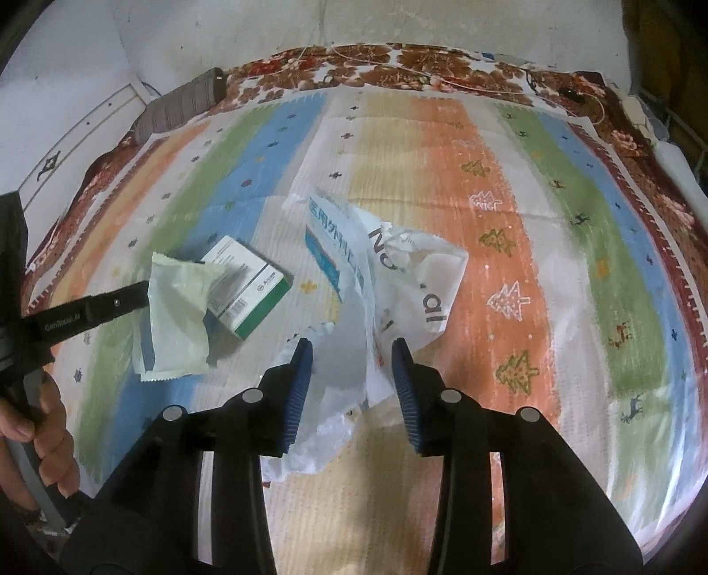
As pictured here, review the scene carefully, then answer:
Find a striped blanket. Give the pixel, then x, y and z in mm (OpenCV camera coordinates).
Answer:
[552, 265], at (218, -16, 235)

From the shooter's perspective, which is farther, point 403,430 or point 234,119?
point 234,119

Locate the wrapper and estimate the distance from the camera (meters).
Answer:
(176,319), 0.166 meters

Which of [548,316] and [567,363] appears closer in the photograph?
[567,363]

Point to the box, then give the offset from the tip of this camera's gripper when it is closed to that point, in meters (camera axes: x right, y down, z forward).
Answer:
[248,283], offset (-0.096, -0.034, 0.111)

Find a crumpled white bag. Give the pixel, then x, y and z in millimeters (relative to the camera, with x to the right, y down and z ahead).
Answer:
[424, 283], at (52, 2, 188)

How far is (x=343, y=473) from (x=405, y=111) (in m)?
0.57

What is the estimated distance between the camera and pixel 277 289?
24.2cm

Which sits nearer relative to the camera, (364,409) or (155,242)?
(364,409)

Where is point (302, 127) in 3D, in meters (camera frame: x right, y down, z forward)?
(-0.093, -0.294, 0.458)

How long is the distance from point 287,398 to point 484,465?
60 mm

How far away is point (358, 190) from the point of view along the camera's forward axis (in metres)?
0.33

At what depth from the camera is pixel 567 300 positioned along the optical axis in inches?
8.31

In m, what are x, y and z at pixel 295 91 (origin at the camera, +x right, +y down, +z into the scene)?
(-0.148, -0.503, 0.589)

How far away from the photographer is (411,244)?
0.19 metres

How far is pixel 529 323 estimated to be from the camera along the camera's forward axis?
0.684ft

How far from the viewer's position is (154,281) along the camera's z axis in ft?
0.53

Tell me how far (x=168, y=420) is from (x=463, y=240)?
0.923 ft

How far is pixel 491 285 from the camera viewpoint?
235mm

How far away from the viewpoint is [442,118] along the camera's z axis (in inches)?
16.99

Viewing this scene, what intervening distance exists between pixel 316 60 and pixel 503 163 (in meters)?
0.74
